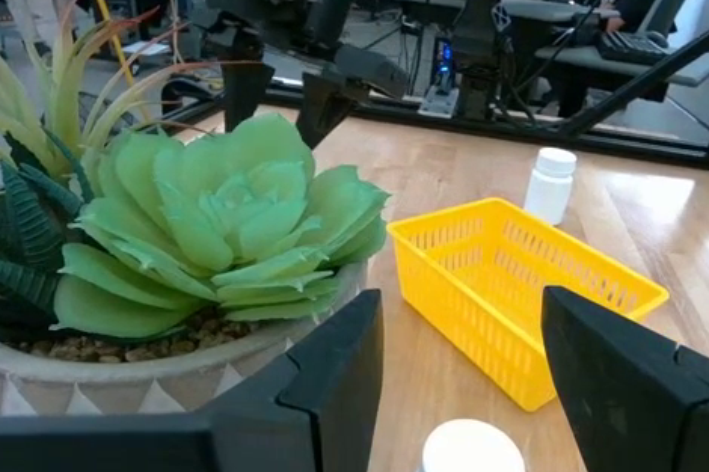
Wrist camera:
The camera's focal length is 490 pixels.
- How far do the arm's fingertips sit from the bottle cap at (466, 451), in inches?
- About 2.9 in.
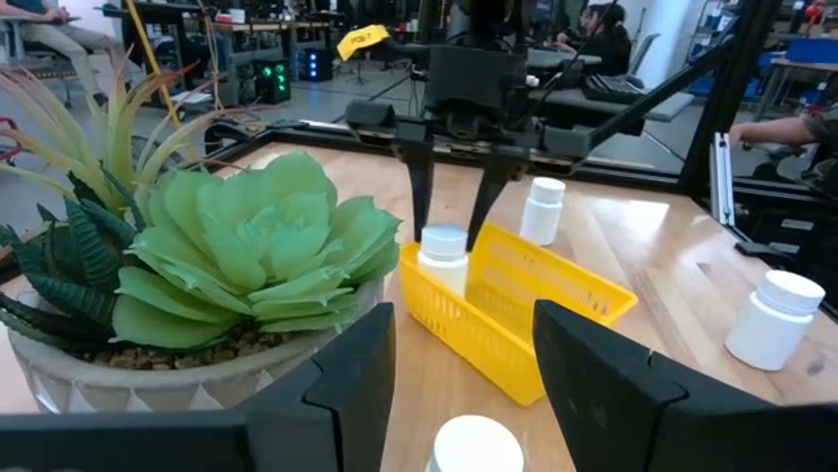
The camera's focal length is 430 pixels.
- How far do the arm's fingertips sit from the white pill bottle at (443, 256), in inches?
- About 8.0 in.
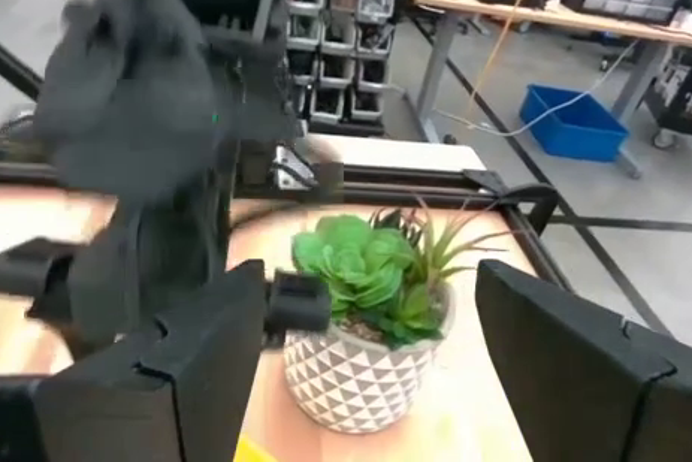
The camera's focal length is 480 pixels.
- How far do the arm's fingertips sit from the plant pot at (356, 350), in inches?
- About 9.8 in.
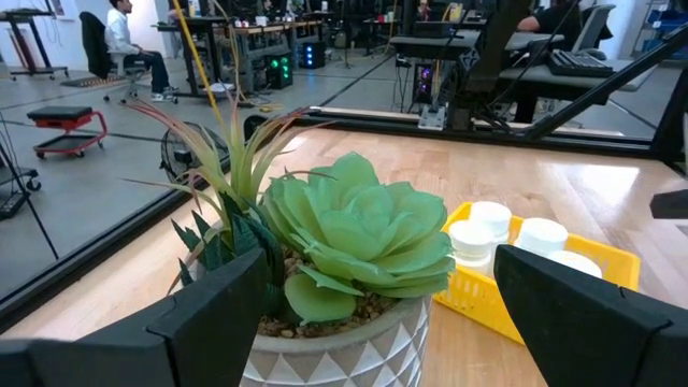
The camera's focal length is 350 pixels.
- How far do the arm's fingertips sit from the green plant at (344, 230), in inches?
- About 1.6 in.
